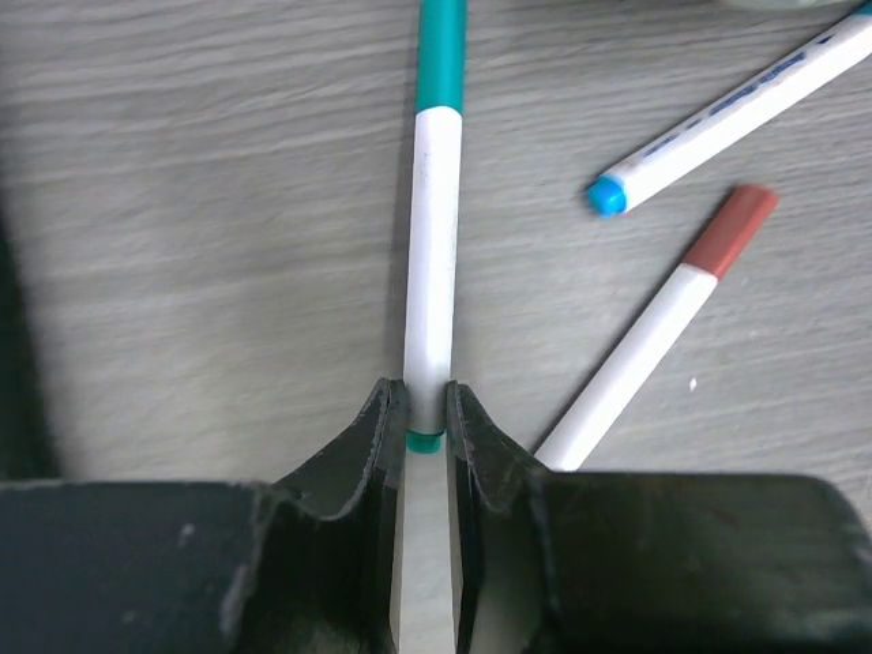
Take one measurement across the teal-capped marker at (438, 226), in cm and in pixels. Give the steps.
Real size ≈ 1.2 cm
Edge pixels: (410, 225), (456, 227)
Size in the image = √((456 − 410)² + (227 − 225)²) = 46 px
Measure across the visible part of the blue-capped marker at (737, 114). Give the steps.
Real size ≈ 1.3 cm
Edge pixels: (726, 96), (750, 133)
Size in the image = √((750 − 726)² + (133 − 96)²) = 44 px
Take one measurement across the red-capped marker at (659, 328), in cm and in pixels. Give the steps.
Real size ≈ 1.2 cm
Edge pixels: (641, 315), (675, 340)
Size in the image = √((675 − 641)² + (340 − 315)²) = 42 px
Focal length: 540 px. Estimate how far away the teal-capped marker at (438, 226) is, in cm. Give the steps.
Depth = focal length × real size / size in the image = 540 × 1.2 / 46 = 14.1 cm
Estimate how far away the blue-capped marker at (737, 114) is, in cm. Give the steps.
Depth = focal length × real size / size in the image = 540 × 1.3 / 44 = 16.0 cm
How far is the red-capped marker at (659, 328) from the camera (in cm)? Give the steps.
Depth = focal length × real size / size in the image = 540 × 1.2 / 42 = 15.4 cm
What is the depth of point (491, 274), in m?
0.160
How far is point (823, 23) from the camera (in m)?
0.157
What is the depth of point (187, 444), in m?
0.159
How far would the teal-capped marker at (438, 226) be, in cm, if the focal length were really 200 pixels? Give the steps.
Depth = focal length × real size / size in the image = 200 × 1.2 / 46 = 5.2 cm
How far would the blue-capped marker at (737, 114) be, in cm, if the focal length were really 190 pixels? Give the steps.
Depth = focal length × real size / size in the image = 190 × 1.3 / 44 = 5.6 cm
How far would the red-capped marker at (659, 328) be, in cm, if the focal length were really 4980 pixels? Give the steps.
Depth = focal length × real size / size in the image = 4980 × 1.2 / 42 = 142.3 cm
